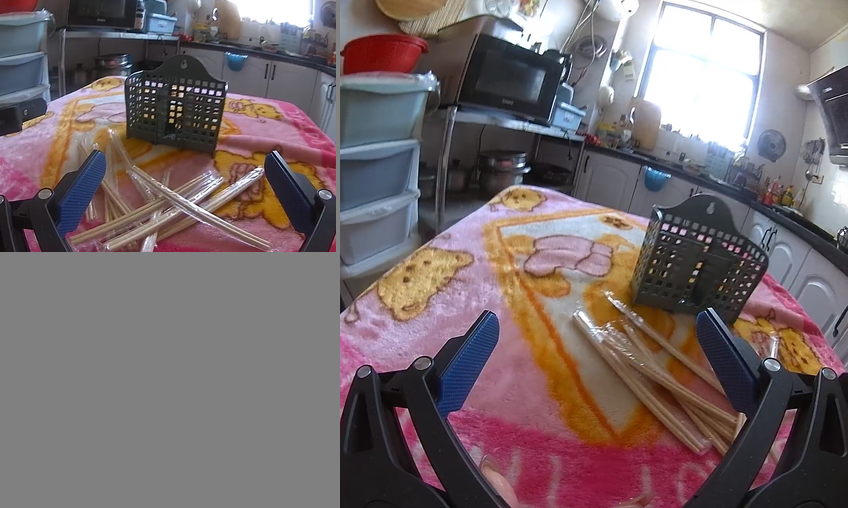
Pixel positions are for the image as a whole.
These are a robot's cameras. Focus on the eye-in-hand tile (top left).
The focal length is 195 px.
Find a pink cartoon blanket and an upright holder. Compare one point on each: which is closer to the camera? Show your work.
Pink cartoon blanket: pixel (298, 131), depth: about 45.1 cm
Upright holder: pixel (176, 106), depth: about 33.8 cm
Compare the depths: 33.8 < 45.1
Closer: upright holder
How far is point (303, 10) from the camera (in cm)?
174.2
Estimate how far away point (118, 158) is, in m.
0.29
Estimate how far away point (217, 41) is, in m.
1.98
